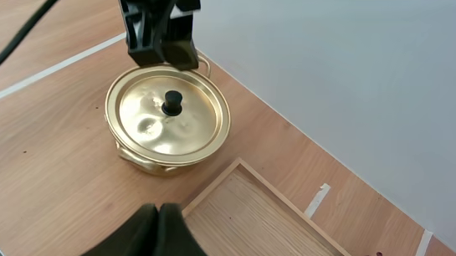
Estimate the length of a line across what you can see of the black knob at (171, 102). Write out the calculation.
True size ≈ 3.3 cm
Opposite edges: (171, 90), (171, 115)
Size in the image = 115 − 90 = 25 px
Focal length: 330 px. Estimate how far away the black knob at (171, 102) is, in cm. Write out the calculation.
Depth = focal length × true size ÷ size in the image = 330 × 3.3 ÷ 25 = 43.6 cm
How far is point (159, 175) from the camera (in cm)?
45.1
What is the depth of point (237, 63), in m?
0.586
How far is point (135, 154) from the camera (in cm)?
37.2
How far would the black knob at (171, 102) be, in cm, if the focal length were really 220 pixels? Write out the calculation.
Depth = focal length × true size ÷ size in the image = 220 × 3.3 ÷ 25 = 29.0 cm
